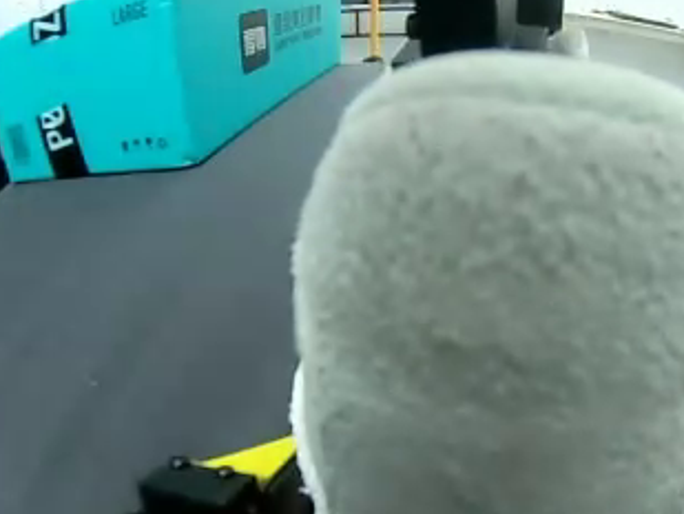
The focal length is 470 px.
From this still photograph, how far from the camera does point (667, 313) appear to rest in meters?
0.04

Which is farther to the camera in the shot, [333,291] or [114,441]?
[114,441]

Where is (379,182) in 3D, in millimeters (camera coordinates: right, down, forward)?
(4, -8, 50)

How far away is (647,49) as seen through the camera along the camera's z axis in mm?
2366

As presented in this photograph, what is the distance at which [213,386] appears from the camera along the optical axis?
16.7cm

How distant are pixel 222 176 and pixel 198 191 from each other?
0.083ft

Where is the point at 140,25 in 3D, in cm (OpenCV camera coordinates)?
(-16.2, -16.7, 29.6)

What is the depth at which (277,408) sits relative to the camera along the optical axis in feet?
0.51

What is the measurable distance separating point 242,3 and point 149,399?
343 millimetres

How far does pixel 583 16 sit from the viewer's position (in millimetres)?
2031

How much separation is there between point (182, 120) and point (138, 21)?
0.09m

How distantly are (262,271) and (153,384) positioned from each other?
0.08m

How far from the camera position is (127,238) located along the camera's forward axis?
0.28 metres

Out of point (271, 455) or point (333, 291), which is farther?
point (271, 455)

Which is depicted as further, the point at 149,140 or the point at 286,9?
the point at 286,9

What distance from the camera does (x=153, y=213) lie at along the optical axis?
298mm

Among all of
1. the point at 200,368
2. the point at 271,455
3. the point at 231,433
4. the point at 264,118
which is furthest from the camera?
the point at 264,118

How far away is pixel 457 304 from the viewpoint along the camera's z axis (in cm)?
4.9

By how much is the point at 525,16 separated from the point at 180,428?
200 millimetres

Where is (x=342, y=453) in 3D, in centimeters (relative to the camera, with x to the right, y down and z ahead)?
(-0.1, 2.6, 6.0)

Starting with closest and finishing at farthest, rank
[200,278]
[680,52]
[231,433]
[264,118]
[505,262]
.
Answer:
[505,262], [231,433], [200,278], [264,118], [680,52]

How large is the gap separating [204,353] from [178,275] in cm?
6.4

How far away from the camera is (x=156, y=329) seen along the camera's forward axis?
199 mm
